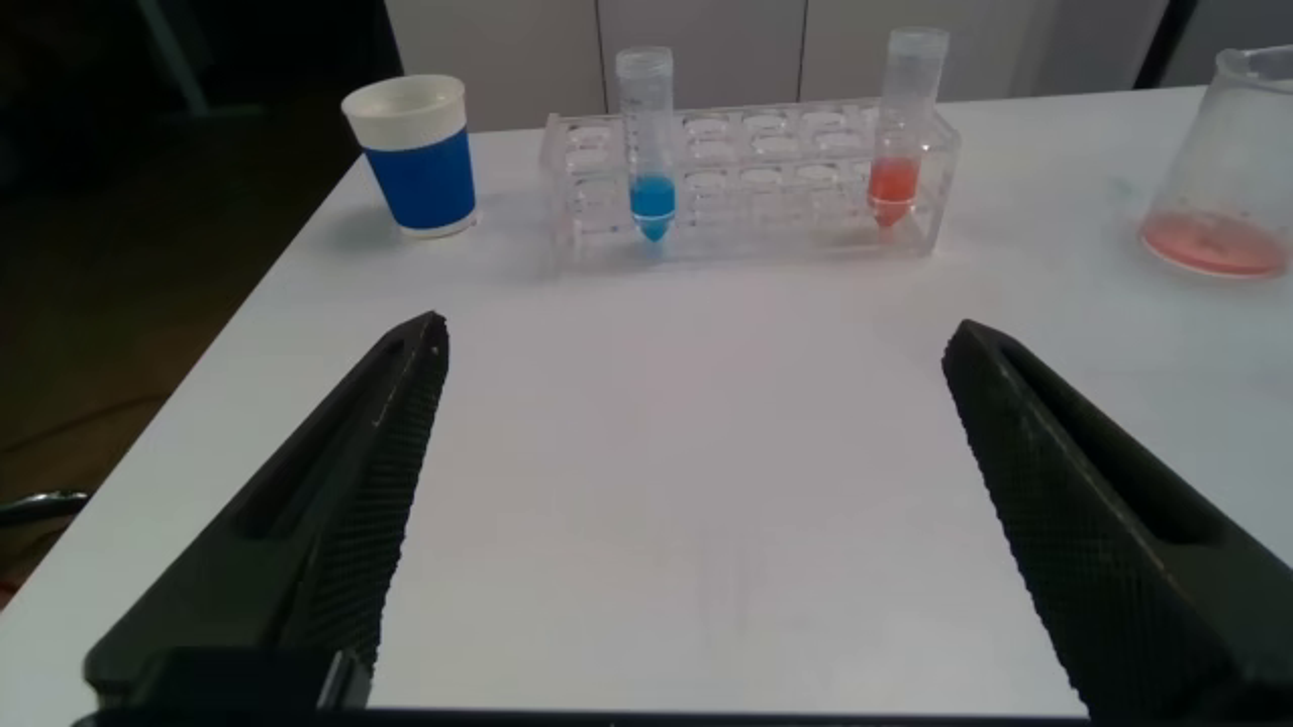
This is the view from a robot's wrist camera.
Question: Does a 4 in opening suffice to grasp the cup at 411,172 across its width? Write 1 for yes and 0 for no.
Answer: 1

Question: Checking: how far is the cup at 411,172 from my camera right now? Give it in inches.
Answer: 16.7 in

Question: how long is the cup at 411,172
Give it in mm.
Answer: 108 mm

